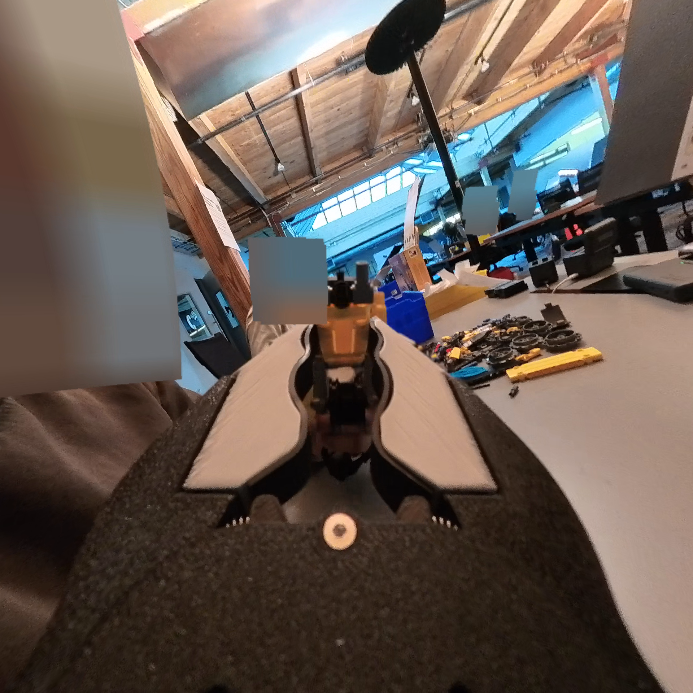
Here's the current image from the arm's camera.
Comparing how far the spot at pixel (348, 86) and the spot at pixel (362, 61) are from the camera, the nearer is the spot at pixel (362, 61).
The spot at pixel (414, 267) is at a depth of three feet.
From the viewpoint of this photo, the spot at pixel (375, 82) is thirteen feet away.
